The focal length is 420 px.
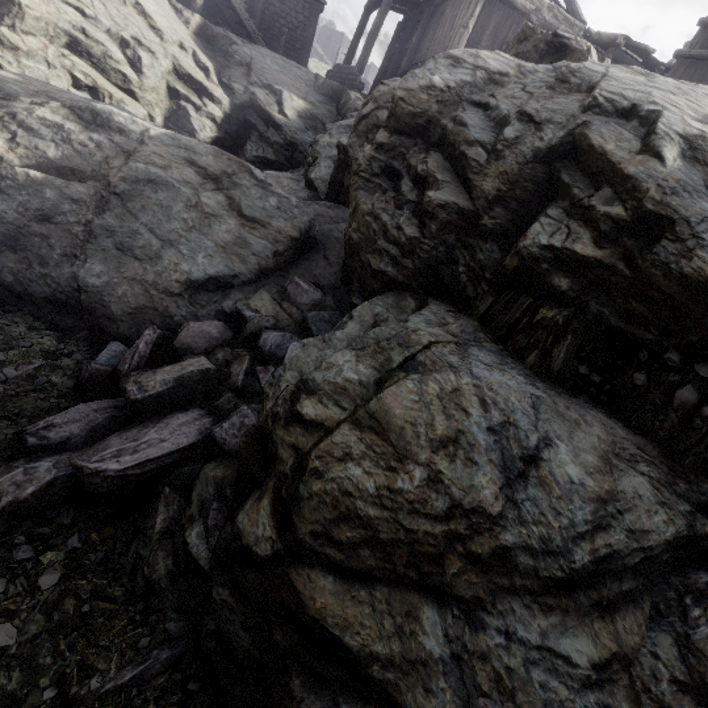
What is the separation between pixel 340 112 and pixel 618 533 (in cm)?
1764

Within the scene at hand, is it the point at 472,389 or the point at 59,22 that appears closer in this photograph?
the point at 472,389

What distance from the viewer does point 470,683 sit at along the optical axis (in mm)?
2545

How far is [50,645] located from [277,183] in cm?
1102

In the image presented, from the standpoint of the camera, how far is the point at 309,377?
3.57m

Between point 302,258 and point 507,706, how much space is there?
6.93 m

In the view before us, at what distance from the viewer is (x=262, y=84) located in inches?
634

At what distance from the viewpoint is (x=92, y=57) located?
1262 cm

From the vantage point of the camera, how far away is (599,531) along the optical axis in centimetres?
285

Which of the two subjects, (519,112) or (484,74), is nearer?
(519,112)

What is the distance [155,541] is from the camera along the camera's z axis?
13.4 ft

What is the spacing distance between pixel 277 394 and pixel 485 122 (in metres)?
4.46

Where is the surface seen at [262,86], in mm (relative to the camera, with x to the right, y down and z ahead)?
(-3289, -9721, 16121)

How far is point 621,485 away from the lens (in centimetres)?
304

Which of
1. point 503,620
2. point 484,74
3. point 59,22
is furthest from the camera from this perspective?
point 59,22

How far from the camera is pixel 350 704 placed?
2.68m

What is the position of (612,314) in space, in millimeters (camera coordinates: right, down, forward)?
(2457, -364, 3867)

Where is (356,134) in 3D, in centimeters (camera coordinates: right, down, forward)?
(9, -459, 914)

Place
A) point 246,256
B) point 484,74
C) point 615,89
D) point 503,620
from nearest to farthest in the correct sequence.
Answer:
point 503,620 < point 615,89 < point 484,74 < point 246,256

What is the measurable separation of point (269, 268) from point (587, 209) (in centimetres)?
501

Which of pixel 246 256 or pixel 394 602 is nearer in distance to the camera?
pixel 394 602

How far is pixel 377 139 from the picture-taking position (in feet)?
21.1

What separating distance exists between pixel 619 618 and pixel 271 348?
474cm
